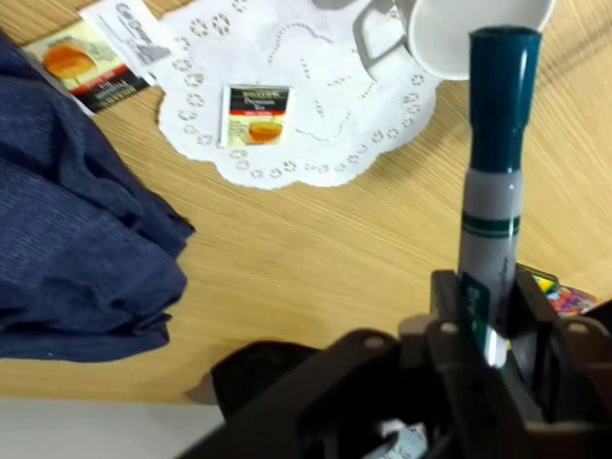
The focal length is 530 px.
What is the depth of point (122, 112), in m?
0.41
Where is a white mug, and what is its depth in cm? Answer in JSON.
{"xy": [442, 11], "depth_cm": 37.2}
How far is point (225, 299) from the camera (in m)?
0.70
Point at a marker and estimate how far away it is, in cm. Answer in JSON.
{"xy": [504, 46], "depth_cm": 12.6}
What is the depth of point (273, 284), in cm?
70.7
